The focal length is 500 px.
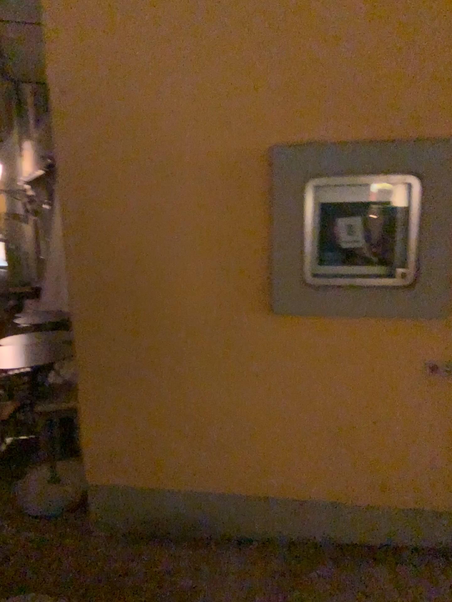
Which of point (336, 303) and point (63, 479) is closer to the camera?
point (336, 303)

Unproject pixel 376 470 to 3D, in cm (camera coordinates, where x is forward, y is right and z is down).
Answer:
(228, 69, 80)

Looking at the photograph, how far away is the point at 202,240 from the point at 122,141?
55cm

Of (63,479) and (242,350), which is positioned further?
(63,479)

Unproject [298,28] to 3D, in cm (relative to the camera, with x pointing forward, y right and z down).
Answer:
(196, 29, -105)

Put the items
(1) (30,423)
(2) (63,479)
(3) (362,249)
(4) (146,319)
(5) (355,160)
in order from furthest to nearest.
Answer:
(1) (30,423) → (2) (63,479) → (4) (146,319) → (3) (362,249) → (5) (355,160)

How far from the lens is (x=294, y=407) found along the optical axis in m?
2.28

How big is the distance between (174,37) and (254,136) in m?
0.51

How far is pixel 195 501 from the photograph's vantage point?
244 centimetres

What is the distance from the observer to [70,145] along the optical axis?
7.18 feet

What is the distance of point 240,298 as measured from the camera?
221cm

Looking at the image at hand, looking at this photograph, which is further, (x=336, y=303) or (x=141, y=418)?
(x=141, y=418)

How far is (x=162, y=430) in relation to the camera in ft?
7.83

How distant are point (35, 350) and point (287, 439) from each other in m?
2.45

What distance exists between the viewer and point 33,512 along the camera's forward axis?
2797 mm

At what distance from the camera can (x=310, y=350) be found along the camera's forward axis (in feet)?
7.25

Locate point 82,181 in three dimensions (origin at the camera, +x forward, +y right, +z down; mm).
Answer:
(2209, -632, -503)

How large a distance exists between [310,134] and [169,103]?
60 centimetres

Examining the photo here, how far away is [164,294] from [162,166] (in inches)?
22.0

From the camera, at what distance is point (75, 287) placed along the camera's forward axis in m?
2.31

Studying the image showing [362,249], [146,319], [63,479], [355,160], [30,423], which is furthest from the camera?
[30,423]

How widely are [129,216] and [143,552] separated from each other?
1564mm

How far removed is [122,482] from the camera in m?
2.47
